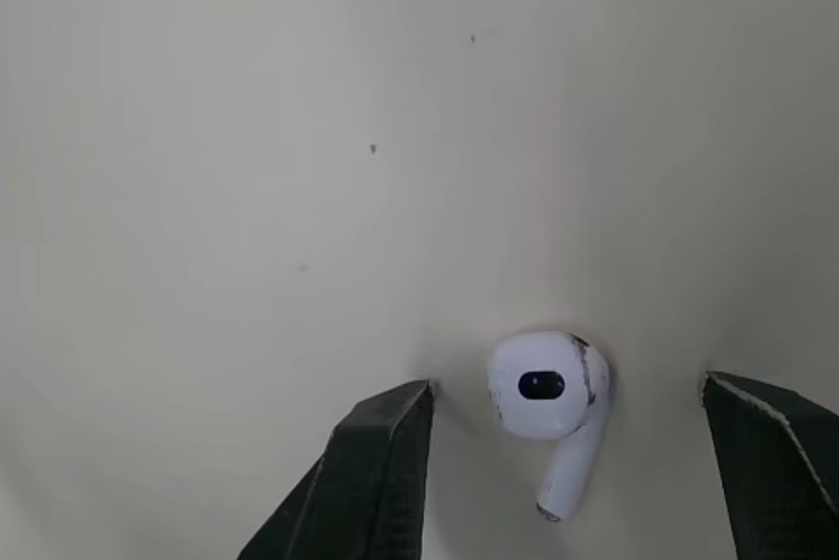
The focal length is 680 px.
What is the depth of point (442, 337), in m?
0.098
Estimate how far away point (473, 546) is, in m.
0.109
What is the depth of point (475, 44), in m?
0.085
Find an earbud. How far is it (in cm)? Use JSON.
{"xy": [550, 379], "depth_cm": 9.5}
